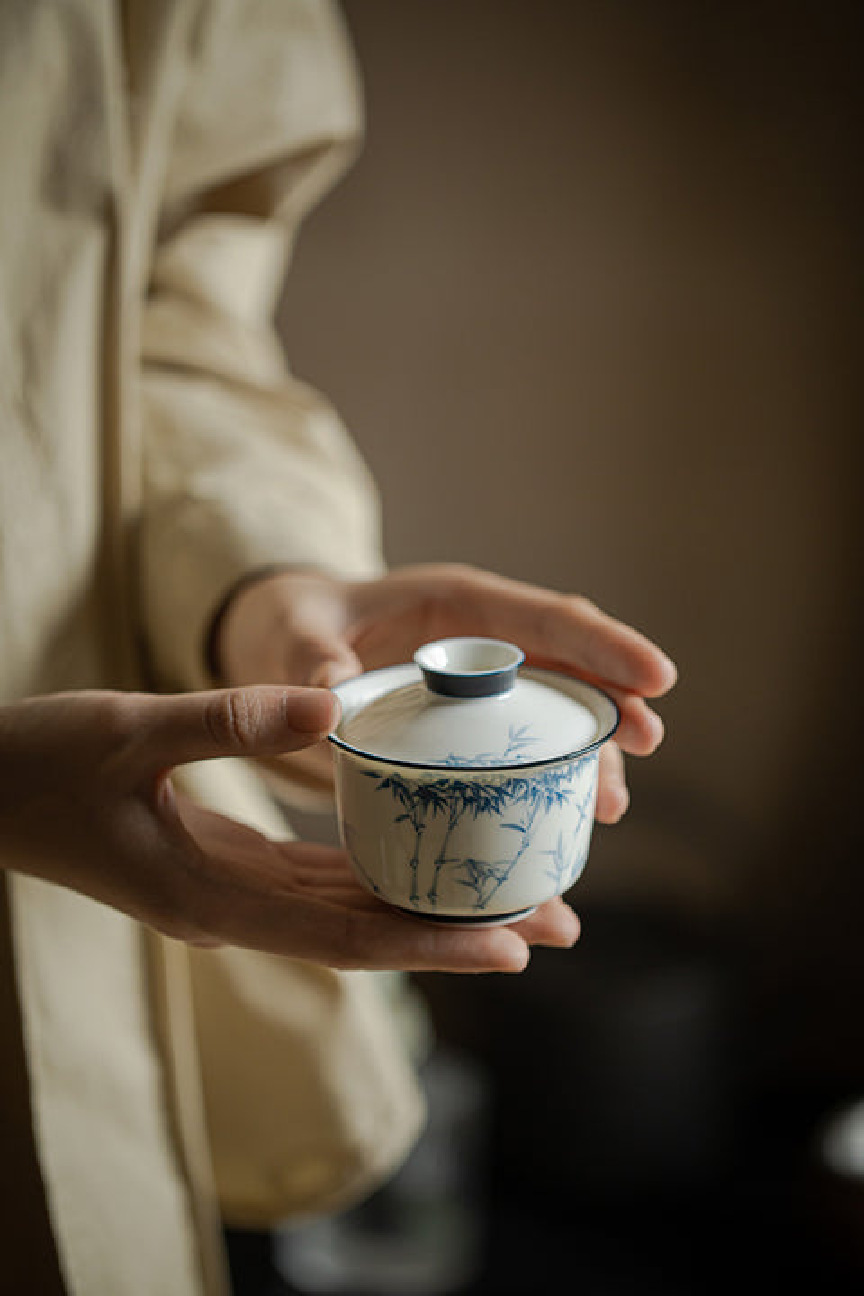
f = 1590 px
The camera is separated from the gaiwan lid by 52 cm.
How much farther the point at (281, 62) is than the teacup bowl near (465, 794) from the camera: 21 cm.
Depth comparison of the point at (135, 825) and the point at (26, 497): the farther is the point at (26, 497).
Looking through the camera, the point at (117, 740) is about 48 cm away.
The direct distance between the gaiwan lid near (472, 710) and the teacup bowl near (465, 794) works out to 3 cm.
